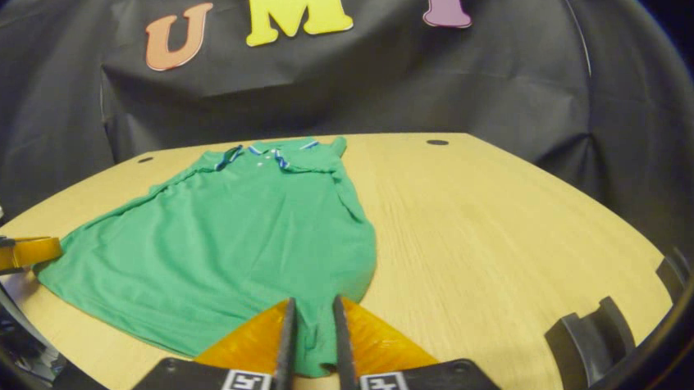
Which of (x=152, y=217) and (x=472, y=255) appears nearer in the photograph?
(x=472, y=255)

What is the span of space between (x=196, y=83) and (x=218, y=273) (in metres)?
0.809

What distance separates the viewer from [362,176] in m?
0.421

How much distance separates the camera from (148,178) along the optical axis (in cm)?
47.9

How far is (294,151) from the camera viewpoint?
551 millimetres

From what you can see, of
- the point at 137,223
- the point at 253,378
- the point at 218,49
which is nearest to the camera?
the point at 253,378

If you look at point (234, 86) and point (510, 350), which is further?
point (234, 86)

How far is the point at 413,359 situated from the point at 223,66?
914 mm

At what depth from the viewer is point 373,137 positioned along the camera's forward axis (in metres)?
0.706

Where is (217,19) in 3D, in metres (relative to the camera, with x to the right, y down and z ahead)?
(-0.418, -0.688, 0.622)

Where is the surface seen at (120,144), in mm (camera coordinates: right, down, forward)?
(-970, -250, 801)

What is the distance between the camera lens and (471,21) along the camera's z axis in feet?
1.819

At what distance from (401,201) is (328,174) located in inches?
5.50

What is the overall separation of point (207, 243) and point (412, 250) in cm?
21.0

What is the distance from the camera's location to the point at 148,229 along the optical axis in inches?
10.58

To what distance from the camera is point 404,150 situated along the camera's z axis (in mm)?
570

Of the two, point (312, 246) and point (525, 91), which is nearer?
point (312, 246)

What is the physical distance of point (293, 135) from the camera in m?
0.794

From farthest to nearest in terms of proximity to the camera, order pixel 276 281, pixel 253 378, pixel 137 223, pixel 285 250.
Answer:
pixel 137 223 → pixel 285 250 → pixel 276 281 → pixel 253 378

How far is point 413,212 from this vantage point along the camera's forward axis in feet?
0.998

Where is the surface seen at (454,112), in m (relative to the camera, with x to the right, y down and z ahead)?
(0.328, -0.277, 0.712)

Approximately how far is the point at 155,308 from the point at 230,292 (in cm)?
7.2

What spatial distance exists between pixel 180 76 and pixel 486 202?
0.973m
